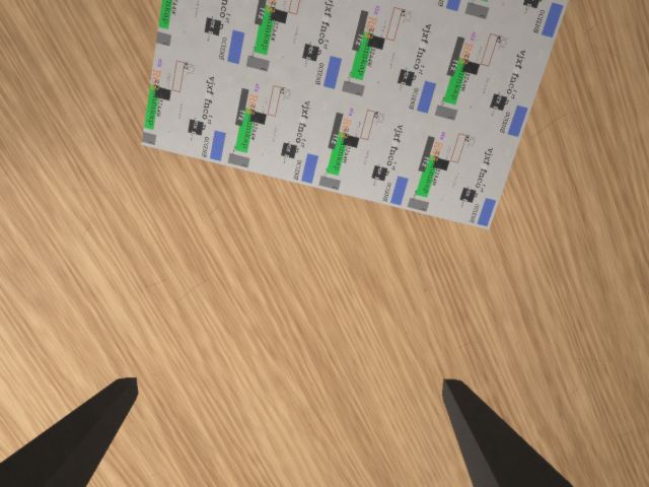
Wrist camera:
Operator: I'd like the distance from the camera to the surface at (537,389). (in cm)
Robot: about 44.1 cm
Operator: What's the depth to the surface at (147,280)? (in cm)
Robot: about 41.0 cm
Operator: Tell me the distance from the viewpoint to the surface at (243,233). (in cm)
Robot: about 40.0 cm
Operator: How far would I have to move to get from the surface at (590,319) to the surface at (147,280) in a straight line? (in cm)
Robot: about 39.6 cm
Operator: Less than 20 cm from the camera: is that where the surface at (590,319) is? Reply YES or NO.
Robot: NO
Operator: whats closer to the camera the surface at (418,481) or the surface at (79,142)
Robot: the surface at (79,142)
